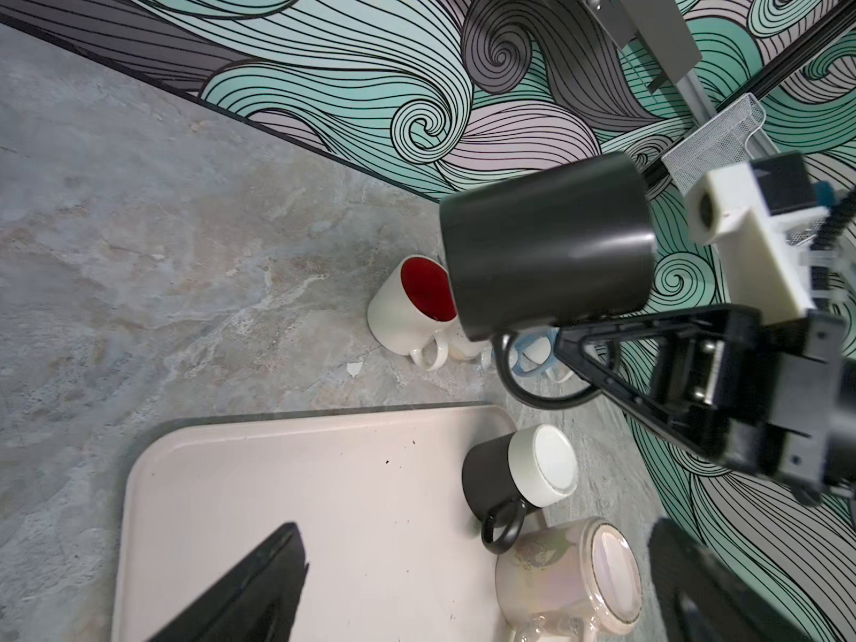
To place the black mug at (548, 237) at the red-lined white mug at (413, 313), which direction across the image would it travel, left or right?
a) left
b) right
Answer: a
Advancing 40 cm: do the gripper fingertips pass the handle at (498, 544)?
a) No
b) Yes
Answer: b
In comparison to the black mug at (548, 237), how is the red-lined white mug at (413, 313) placed relative to the camera: closer or farther?
a) farther
b) closer
Answer: a
Should a helper move the handle left or right, as seen here, to put it in line with the gripper?
a) left
b) right
Answer: a
Tell me whether the handle needs to go down or up in the image to reach the red-lined white mug at (413, 313).
a) up
b) down
Answer: a
On the screen, which way vertically is the black mug at (548, 237) from the handle? Up or down?
a) up
b) down
Answer: a
